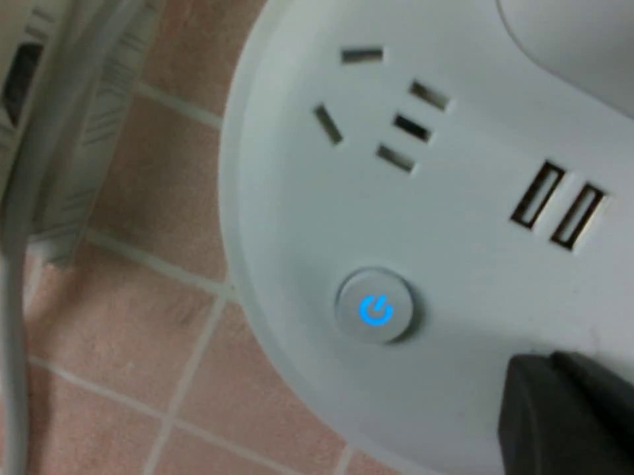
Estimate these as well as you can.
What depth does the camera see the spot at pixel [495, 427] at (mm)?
124 mm
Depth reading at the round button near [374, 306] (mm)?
118 mm
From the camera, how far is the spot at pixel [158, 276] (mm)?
157 mm
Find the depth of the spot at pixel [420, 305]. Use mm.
120 mm
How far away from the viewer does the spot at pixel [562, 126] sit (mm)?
110 mm
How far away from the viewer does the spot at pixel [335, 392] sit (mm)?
128 mm
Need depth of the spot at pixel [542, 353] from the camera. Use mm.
120 mm
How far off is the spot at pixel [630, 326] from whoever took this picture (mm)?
117 mm
